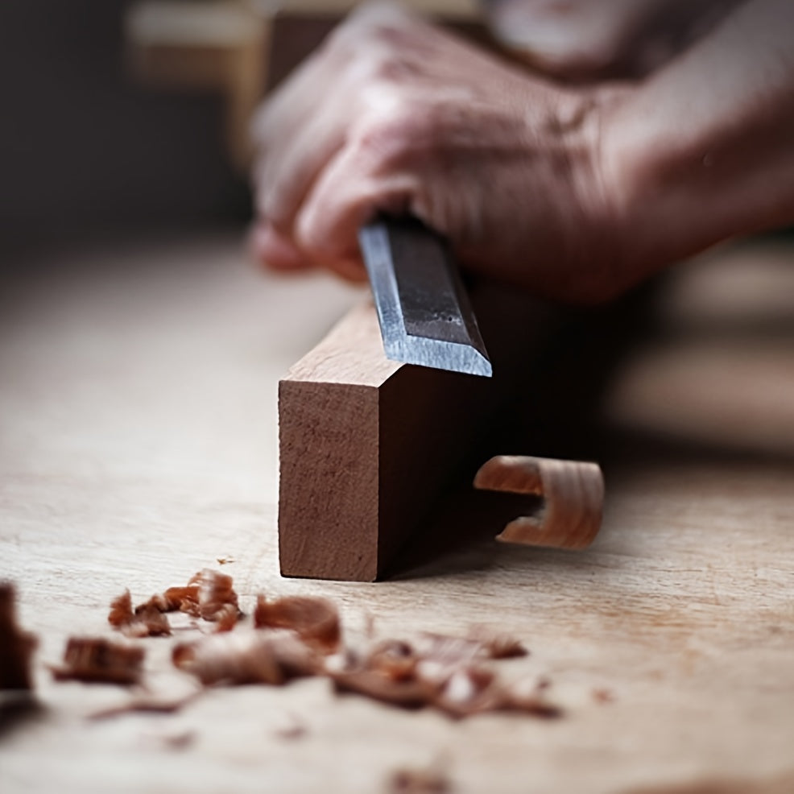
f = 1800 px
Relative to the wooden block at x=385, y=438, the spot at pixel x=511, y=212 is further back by 4.4 in.
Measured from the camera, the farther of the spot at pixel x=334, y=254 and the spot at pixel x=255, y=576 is the spot at pixel x=334, y=254.
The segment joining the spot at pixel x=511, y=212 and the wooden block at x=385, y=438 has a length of 5.2 in.
